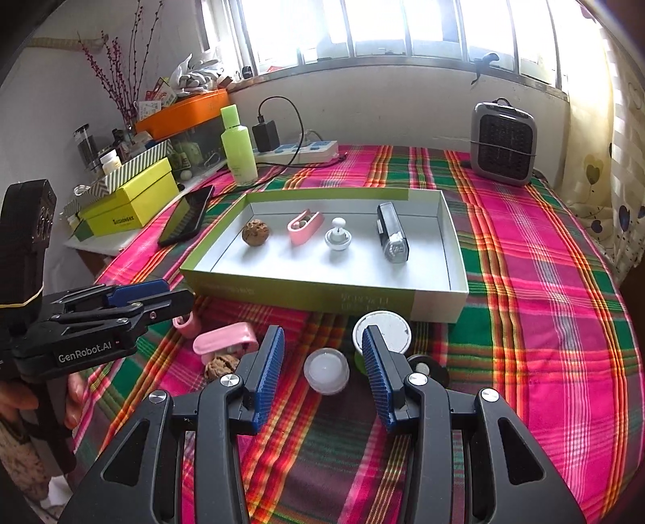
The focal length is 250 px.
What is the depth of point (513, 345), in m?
0.137
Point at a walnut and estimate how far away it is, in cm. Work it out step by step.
Position in the image: (255, 232)
Edge pixels: (247, 244), (263, 222)
Apparent size = √((263 - 247)² + (244 - 222)²) = 27 px
Actual size ≈ 2.9 cm
Depth = focal length · actual size / apparent size = 250 · 2.9 / 27 = 26.9 cm
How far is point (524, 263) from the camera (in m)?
0.188
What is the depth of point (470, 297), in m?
0.176
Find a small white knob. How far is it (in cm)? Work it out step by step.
Position in the image: (338, 237)
Edge pixels: (329, 229), (350, 241)
Apparent size = √((350 - 329)² + (241 - 229)²) = 24 px
Actual size ≈ 2.3 cm
Depth = focal length · actual size / apparent size = 250 · 2.3 / 24 = 24.0 cm
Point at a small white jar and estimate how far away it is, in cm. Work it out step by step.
Position in the image: (327, 371)
Edge pixels: (305, 378), (348, 364)
Apparent size = √((348 - 305)² + (378 - 364)²) = 45 px
Actual size ≈ 2.7 cm
Depth = focal length · actual size / apparent size = 250 · 2.7 / 45 = 15.0 cm
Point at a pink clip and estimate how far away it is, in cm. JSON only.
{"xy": [305, 227], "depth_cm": 25.3}
